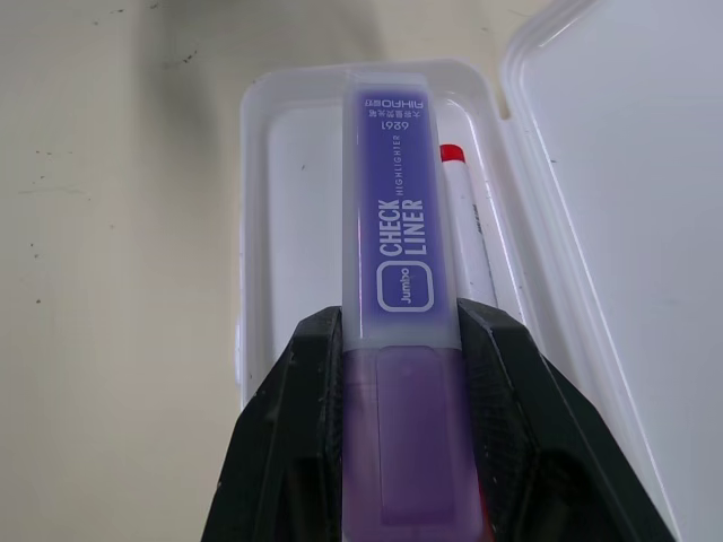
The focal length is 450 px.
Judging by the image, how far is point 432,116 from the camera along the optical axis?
114 mm

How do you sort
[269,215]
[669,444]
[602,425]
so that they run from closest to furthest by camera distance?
1. [602,425]
2. [669,444]
3. [269,215]

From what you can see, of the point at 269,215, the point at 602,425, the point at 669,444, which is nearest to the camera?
the point at 602,425

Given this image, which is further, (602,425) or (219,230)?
(219,230)

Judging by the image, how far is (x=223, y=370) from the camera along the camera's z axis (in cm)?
12.7

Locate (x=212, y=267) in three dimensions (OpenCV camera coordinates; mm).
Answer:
(-47, -3, 140)

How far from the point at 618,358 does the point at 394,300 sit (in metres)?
0.077

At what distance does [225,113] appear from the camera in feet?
0.541

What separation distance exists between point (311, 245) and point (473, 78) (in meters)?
0.092

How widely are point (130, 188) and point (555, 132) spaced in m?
0.151

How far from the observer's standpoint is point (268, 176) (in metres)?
0.153

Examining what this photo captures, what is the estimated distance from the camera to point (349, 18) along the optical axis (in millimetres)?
188

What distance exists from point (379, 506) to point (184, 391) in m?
0.071

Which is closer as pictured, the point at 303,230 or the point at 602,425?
the point at 602,425

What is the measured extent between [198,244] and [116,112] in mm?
69

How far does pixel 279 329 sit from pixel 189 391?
31 mm

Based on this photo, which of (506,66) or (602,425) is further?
(506,66)

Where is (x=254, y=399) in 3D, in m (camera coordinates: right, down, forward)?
(-0.016, 0.019, 0.068)

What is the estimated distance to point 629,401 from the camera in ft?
0.395

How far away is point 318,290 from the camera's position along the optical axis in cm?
13.6

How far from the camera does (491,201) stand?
0.148 m

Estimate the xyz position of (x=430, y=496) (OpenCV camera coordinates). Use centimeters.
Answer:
(1.3, 4.0, 7.9)

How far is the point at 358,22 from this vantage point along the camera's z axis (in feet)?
0.615
